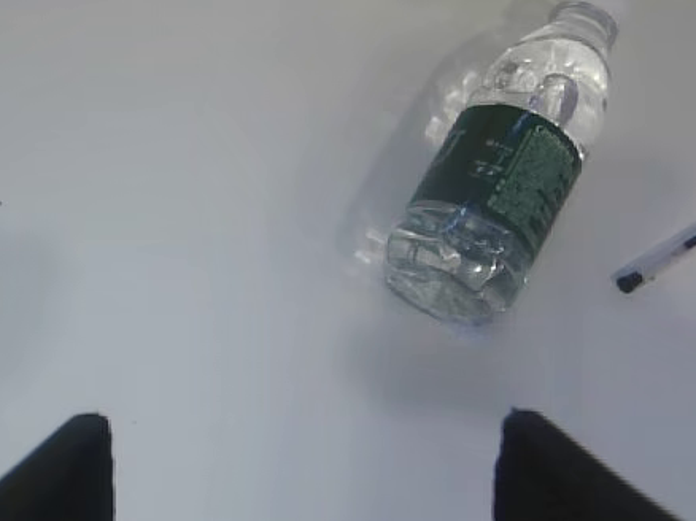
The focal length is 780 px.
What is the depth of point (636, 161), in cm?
39.7
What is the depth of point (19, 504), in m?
0.089
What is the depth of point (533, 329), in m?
0.367
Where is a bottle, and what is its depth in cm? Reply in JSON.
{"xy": [464, 248], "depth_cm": 31.4}
